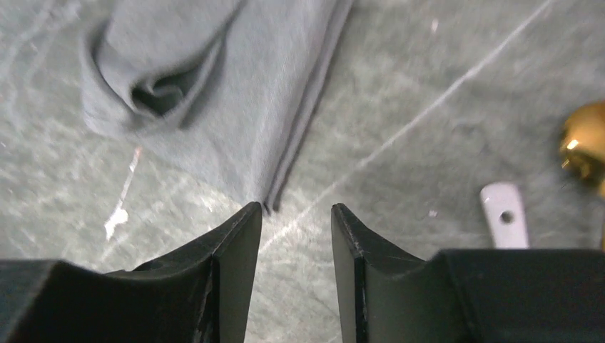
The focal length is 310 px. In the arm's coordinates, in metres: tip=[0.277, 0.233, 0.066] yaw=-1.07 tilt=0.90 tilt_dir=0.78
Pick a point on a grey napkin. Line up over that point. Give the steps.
Grey napkin: pixel (205, 69)
Spot straight below the gripper: (327, 197)
Gap right in the image ≈ -0.080 m
Gap up in the image ≈ 0.085 m
Image right, in the arm's axes = (cos(yaw), sin(yaw)) = (cos(-1.07), sin(-1.07)) = (0.480, -0.877)
Image up, in the arm's axes = (-sin(yaw), cos(yaw)) = (0.877, 0.480)
Move = gap right × image right + gap up × image up = -0.080 × (0.480, -0.877) + 0.085 × (0.877, 0.480) = (0.036, 0.111) m
Goal = tip + move = (0.277, 0.233) + (0.036, 0.111) = (0.313, 0.344) m
Distance to move = √(0.036² + 0.111²) = 0.117 m
Lined up to begin with (within 0.02 m)? 0.117 ≥ 0.02, so no
